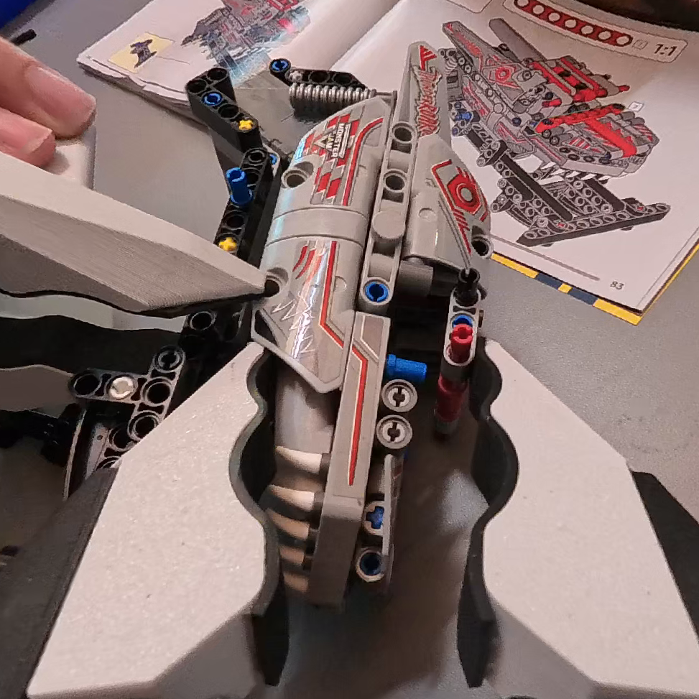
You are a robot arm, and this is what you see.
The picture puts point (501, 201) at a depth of 21.7 centimeters.
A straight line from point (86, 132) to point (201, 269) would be 5.6 centimeters long.
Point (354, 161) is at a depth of 15.0 centimeters.
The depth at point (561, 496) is 8.4 centimeters.
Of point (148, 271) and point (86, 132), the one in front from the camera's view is point (148, 271).
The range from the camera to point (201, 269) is 12.7 centimeters.
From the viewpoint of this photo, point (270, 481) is 11.7 centimeters away.
